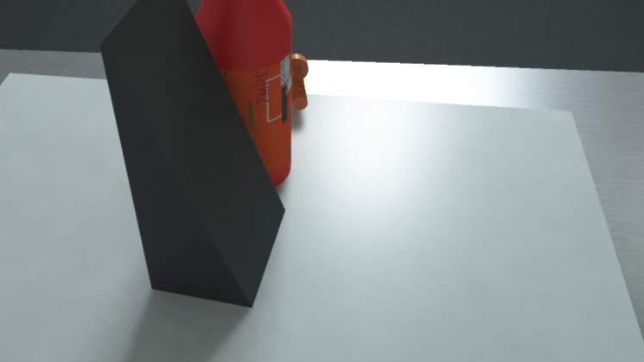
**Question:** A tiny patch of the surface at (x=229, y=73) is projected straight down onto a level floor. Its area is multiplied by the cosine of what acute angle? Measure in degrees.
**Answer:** 89

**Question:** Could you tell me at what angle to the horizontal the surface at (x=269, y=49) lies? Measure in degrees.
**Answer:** 90

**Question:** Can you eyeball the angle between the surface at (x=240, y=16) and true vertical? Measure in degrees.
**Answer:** 27

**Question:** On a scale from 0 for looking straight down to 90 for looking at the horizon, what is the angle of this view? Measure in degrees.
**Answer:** 49

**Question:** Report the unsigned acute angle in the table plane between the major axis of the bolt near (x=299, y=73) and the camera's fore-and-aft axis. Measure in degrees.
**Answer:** 8

